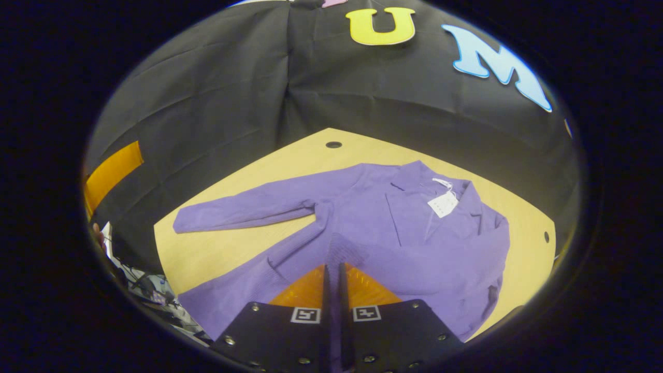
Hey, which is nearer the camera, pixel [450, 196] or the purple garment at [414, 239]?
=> purple garment at [414, 239]
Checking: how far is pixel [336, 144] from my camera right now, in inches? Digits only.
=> 19.7
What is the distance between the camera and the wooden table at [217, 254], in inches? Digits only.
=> 8.2
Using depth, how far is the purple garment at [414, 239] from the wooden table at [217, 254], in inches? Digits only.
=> 12.6
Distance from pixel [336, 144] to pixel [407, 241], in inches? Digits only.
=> 15.3
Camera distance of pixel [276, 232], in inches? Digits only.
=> 10.0
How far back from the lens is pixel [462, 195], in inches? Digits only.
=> 11.0
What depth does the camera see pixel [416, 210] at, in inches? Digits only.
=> 10.4
